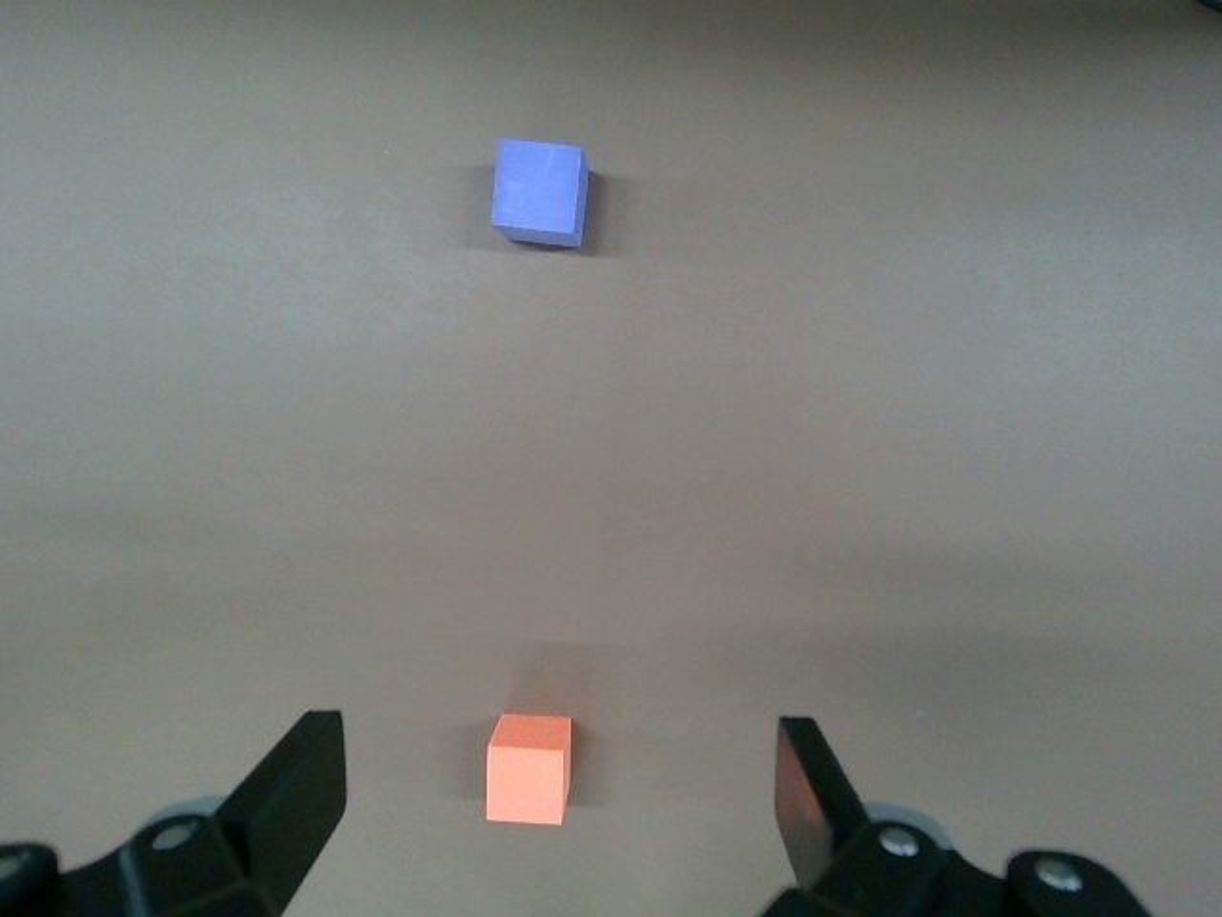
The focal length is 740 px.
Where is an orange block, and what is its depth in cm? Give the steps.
Location: (527, 746)
Edge pixels: (488, 766), (570, 771)
Size in pixels = sqrt((570 - 488)^2 + (771 - 766)^2) = 82 px
Actual size ≈ 6.4 cm
Distance = focal length * actual size / size in pixels = 740 * 6.4 / 82 = 57.8 cm
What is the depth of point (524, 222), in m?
0.53
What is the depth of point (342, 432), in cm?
60.4
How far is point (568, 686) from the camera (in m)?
0.63
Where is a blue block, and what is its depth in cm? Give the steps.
Location: (541, 182)
Edge pixels: (535, 242), (544, 141)
Size in pixels = sqrt((544 - 535)^2 + (242 - 141)^2) = 101 px
Actual size ≈ 6.9 cm
Distance = focal length * actual size / size in pixels = 740 * 6.9 / 101 = 50.6 cm
